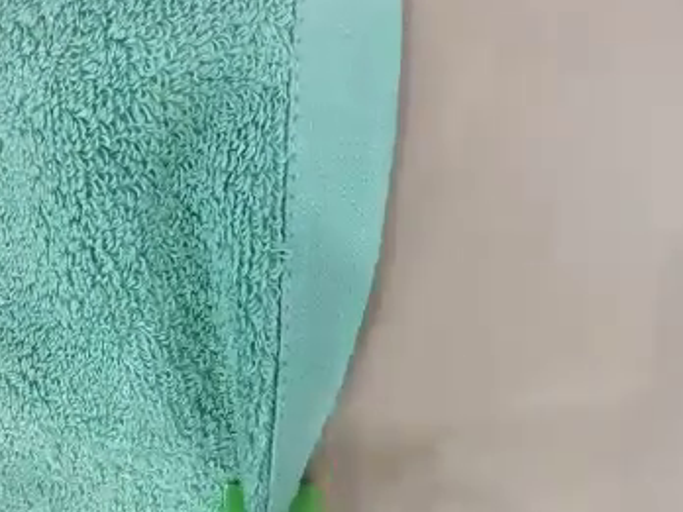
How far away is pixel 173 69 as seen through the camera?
12.7 cm

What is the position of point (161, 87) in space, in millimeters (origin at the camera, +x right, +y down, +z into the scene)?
(-33, -32, 127)

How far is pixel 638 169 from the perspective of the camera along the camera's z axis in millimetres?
132

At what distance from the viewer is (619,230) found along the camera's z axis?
135mm

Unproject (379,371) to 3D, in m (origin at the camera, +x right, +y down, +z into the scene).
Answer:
(0.008, 0.023, 0.141)

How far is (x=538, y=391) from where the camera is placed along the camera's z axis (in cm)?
14.3

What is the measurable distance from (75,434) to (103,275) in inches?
1.50

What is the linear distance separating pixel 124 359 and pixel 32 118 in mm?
53

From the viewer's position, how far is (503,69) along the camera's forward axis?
12.7cm

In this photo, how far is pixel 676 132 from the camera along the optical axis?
0.427 ft

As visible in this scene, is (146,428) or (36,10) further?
(146,428)

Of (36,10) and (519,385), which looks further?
(519,385)

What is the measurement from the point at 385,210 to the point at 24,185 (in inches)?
2.77

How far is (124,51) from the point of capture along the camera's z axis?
12.5cm

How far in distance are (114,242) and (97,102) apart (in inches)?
1.08

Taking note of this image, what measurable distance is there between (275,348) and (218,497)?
0.131 ft

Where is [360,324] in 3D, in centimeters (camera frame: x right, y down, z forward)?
(0.4, 1.3, 13.7)

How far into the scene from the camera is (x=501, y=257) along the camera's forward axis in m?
0.136

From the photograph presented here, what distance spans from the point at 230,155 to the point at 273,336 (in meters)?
0.036

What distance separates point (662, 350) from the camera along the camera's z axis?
5.58 inches
